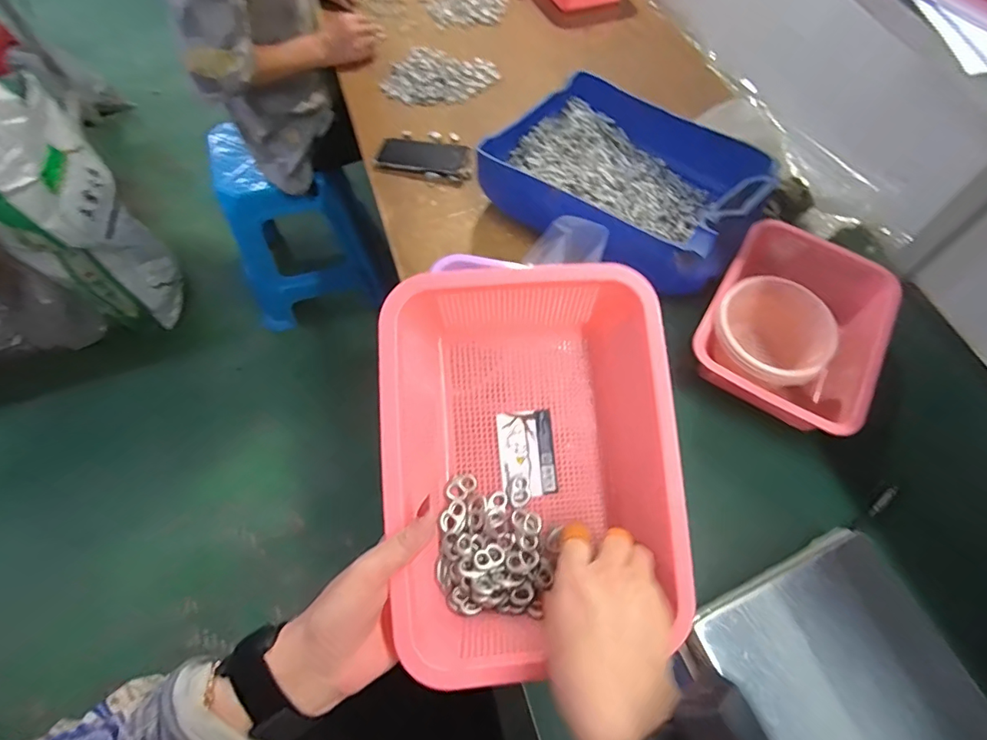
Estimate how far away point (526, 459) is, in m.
0.397
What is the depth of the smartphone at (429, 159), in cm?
89.6
